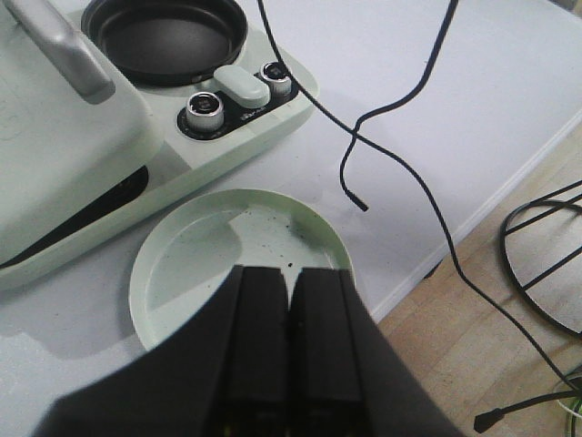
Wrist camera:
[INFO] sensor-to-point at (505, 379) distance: 117.2 cm
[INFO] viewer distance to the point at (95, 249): 39.5 cm
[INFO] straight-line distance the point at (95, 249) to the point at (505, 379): 114.8 cm
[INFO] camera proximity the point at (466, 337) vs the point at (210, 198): The point at (210, 198)
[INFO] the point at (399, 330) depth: 121.4 cm
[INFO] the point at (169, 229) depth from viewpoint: 39.7 cm
